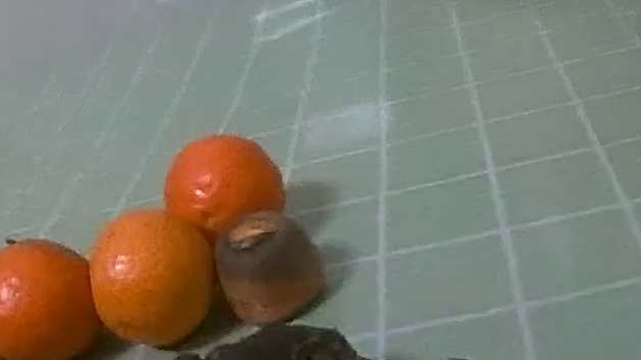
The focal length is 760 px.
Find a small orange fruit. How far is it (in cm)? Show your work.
Position in the image: (221, 177)
Opposite edges: (165, 203), (274, 162)
Size in the image = sqrt((274 - 165)^2 + (203 - 162)^2) = 116 px
Physical size ≈ 3.5 cm
Distance = focal length * physical size / size in the image = 760 * 3.5 / 116 = 22.9 cm
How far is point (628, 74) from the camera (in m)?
0.266
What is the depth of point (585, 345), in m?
0.167
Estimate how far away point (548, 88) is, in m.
0.274
